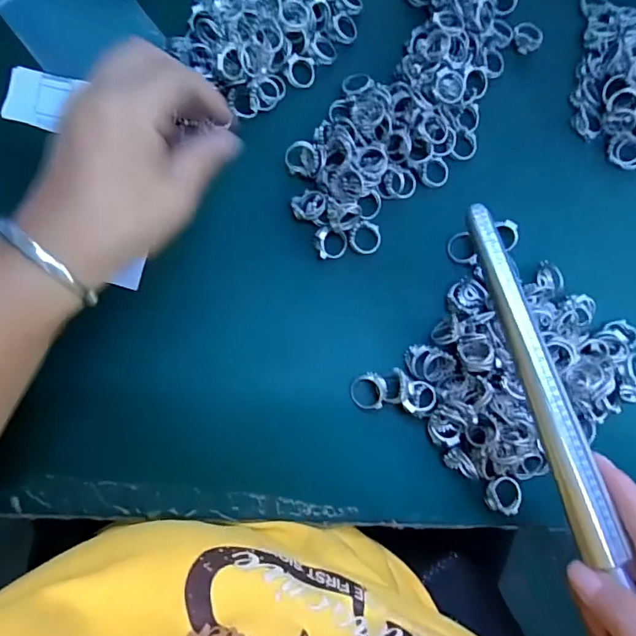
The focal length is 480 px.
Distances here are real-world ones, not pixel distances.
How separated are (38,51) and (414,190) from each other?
26.8 centimetres

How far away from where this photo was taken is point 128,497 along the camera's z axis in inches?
11.40

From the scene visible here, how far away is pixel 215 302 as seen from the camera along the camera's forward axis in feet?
1.07

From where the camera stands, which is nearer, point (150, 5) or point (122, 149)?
point (122, 149)

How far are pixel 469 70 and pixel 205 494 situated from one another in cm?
33.9

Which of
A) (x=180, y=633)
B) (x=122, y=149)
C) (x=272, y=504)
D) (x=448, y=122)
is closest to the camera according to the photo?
(x=180, y=633)

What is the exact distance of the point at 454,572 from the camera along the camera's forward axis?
34.3 centimetres

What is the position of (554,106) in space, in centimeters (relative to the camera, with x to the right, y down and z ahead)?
(18.0, -16.1, 36.8)

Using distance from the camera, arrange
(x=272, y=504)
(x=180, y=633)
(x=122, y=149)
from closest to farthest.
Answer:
(x=180, y=633), (x=122, y=149), (x=272, y=504)

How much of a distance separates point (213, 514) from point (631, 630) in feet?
0.72

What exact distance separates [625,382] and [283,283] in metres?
0.24

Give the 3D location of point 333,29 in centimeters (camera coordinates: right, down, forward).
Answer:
(1.1, -20.6, 34.4)

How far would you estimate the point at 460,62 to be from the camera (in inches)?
13.34

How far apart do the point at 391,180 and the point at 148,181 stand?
172 mm

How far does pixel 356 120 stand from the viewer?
0.32m

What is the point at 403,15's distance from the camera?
357mm

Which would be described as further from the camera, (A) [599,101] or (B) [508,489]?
(A) [599,101]

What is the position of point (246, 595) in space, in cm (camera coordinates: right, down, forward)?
(-2.6, 10.1, 17.5)

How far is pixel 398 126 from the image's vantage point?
0.33 m

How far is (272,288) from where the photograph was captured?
0.34 metres

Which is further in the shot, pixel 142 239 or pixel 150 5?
pixel 150 5

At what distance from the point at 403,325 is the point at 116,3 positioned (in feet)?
0.98

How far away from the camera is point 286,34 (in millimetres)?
325
